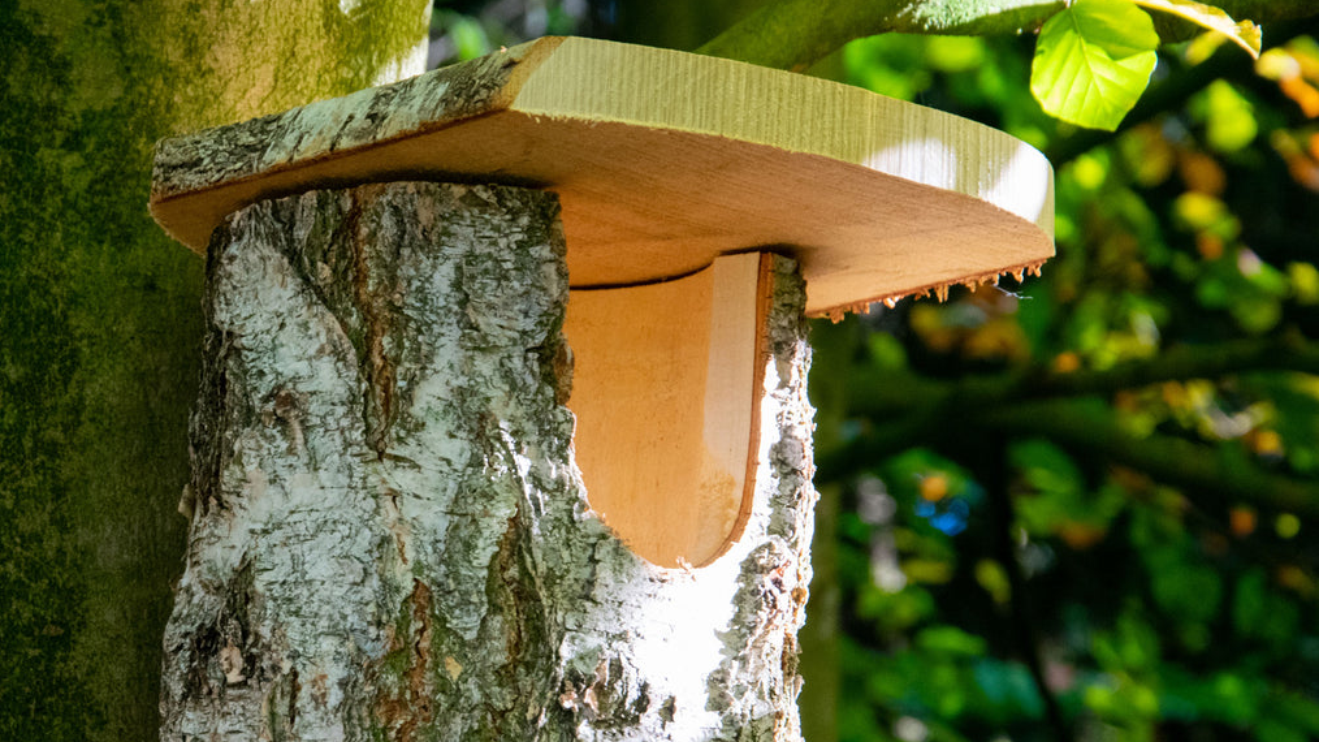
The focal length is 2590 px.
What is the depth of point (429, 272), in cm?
69.6
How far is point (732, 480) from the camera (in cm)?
76.2
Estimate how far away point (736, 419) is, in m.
0.763
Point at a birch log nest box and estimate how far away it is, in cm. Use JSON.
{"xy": [528, 475], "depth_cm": 69.0}
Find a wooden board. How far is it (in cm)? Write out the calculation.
Pixel: (656, 165)
Opposite edges: (167, 142), (1047, 202)
Span in the image = √((1047 − 167)² + (202 − 142)²) = 882 px
Real span ≈ 23.5 cm
Depth = focal length × real span ÷ span in the image = 2590 × 23.5 ÷ 882 = 69.0 cm
